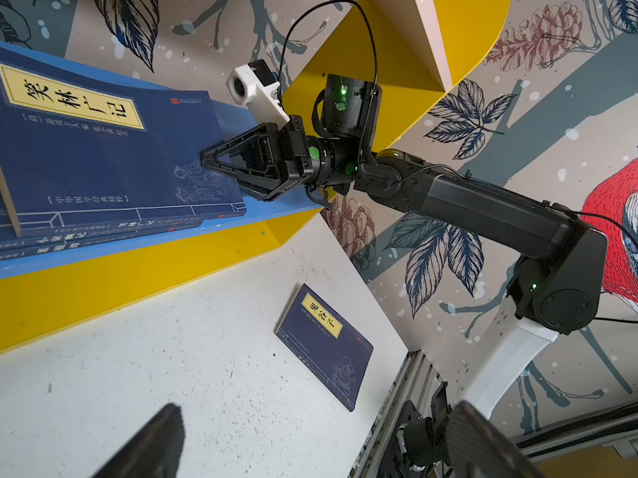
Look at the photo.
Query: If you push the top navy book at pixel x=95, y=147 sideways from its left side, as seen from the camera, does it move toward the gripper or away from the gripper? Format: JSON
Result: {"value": "toward the gripper"}
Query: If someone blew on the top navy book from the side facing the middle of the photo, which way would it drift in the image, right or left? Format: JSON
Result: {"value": "left"}
